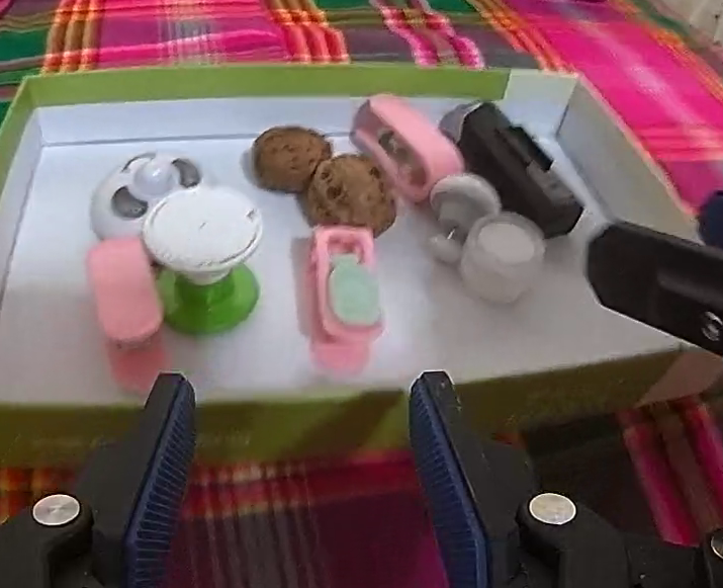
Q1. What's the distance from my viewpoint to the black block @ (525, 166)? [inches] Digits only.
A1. 9.0

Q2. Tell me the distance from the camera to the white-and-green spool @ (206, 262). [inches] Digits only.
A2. 6.4

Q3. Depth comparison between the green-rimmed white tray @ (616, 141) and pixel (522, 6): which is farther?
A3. pixel (522, 6)

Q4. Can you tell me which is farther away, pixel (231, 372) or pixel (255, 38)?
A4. pixel (255, 38)

